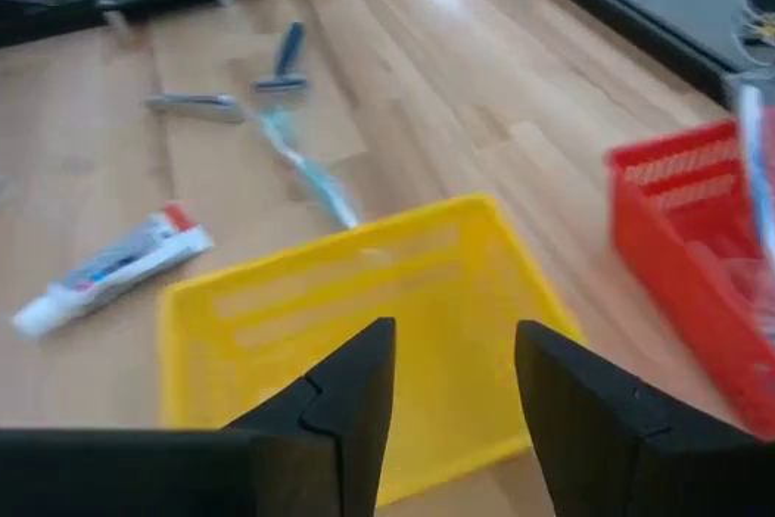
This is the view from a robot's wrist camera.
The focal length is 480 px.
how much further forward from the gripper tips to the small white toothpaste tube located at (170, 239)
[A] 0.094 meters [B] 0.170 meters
B
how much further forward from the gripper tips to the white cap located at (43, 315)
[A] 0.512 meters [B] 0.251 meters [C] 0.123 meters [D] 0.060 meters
C
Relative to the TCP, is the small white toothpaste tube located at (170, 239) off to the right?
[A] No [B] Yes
A
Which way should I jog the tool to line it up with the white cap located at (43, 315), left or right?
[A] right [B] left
B
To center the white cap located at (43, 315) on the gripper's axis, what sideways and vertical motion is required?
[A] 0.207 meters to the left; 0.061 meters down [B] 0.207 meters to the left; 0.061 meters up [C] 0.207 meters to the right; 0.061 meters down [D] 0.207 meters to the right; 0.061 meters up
A
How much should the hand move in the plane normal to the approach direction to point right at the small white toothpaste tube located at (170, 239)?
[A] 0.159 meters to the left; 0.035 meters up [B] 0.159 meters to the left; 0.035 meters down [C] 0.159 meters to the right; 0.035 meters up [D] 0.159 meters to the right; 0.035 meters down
B
